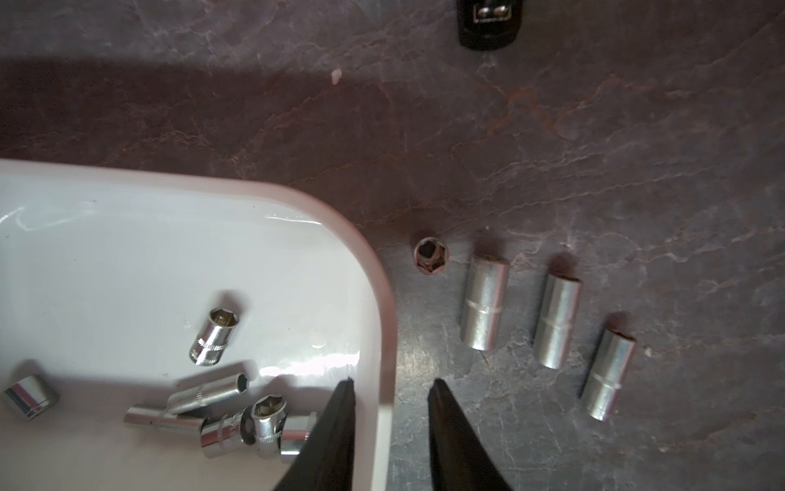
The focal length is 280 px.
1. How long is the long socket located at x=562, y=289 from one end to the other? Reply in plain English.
The overall length of the long socket located at x=562, y=289 works out to 4.8cm.
